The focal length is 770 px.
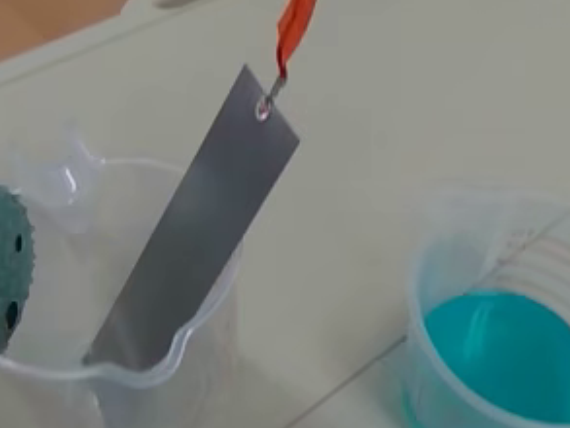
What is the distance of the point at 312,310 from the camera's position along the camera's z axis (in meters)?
0.349

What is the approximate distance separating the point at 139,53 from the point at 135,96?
0.033 metres

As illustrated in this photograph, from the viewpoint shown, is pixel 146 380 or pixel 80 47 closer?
pixel 146 380

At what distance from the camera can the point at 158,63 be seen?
44.5 cm

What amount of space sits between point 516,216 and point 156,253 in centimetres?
13.4

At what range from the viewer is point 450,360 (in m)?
0.309

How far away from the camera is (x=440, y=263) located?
29.0cm

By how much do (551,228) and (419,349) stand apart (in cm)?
7.4

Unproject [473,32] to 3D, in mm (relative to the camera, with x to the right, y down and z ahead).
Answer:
(119, -115, 468)

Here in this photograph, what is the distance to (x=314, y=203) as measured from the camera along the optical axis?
15.25 inches

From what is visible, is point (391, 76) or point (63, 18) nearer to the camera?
point (391, 76)

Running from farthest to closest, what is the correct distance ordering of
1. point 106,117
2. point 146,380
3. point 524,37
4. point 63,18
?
point 63,18 > point 524,37 > point 106,117 > point 146,380

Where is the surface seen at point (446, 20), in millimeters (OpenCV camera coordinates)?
(103, -124, 476)

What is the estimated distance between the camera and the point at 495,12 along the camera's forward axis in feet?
1.576

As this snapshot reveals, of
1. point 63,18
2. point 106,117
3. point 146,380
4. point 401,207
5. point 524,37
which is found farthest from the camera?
point 63,18

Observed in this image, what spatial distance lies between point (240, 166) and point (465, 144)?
7.63 inches

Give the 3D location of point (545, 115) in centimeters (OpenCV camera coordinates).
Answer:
(15.0, -5.7, 42.3)

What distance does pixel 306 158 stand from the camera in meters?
0.405

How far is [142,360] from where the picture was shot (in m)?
0.291

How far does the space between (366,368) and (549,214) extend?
0.107 metres

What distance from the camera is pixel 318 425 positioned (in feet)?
1.034

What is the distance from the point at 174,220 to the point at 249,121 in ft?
0.172

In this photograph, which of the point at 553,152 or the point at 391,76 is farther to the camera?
the point at 391,76
